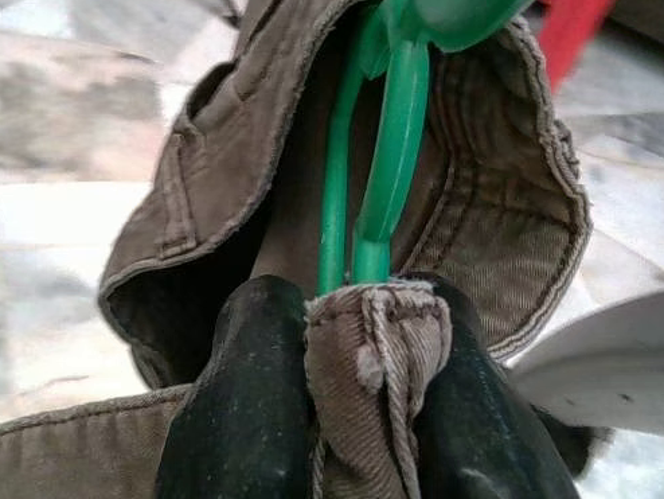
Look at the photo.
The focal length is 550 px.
measured distance the surface at (18, 148) to the surface at (340, 240): 98.0 cm
relative depth the surface at (18, 148) wrt the surface at (608, 405): 55.3 cm
measured distance the surface at (38, 119) to the surface at (96, 18): 27.0 cm
more distant: the surface at (340, 240) or the surface at (491, 386): the surface at (340, 240)
the surface at (96, 18) observed depth: 106.4 cm
lens-to-surface at (398, 343) distance: 6.1 cm
